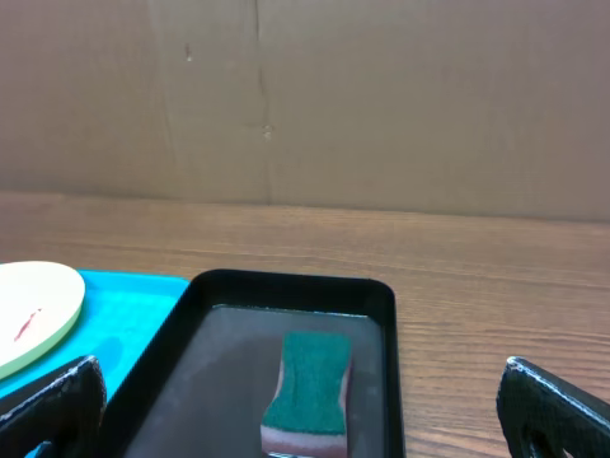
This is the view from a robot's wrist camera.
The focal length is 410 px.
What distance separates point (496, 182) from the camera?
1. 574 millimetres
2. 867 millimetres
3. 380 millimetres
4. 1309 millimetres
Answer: 1
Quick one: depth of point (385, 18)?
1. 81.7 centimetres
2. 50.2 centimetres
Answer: 2
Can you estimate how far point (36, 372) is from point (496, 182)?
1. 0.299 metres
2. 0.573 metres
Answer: 2
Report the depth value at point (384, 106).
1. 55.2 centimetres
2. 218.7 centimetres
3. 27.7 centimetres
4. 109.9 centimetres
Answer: 1
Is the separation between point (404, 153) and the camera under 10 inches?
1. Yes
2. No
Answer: 2
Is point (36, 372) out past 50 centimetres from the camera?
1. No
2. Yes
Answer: 1
